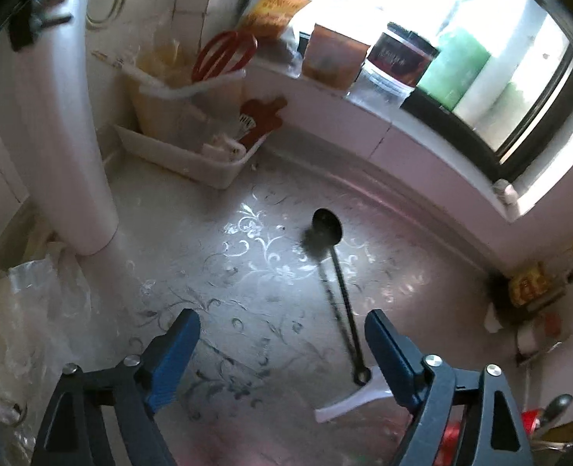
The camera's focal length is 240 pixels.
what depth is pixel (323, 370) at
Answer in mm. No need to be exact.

about 205 millimeters

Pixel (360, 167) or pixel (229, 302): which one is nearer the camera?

pixel (229, 302)

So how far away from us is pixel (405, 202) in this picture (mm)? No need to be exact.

about 356 millimeters

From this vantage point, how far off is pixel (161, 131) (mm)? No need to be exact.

about 263 millimeters

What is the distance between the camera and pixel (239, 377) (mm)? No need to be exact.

about 180 millimeters

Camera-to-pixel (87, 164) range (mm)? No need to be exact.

about 141 millimeters

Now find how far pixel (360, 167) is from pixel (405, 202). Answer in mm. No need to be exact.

about 95 millimeters

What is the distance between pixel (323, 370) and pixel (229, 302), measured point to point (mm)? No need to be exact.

about 114 millimeters

